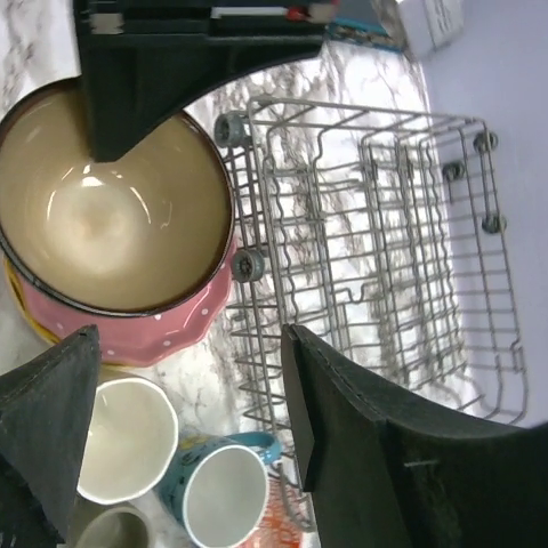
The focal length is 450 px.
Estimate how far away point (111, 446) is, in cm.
31.5
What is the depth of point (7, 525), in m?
0.082
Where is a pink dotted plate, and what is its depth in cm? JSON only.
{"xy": [133, 341], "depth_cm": 37.3}
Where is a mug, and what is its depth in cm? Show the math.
Position in the image: (133, 428)
Edges: (119, 501), (144, 379)
Span in pixels = sqrt((144 - 119)^2 + (501 - 379)^2) = 125 px
Actual span: about 8.2 cm
Depth = focal length * actual span / span in pixels = 450 * 8.2 / 125 = 29.5 cm
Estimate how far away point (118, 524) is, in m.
0.377
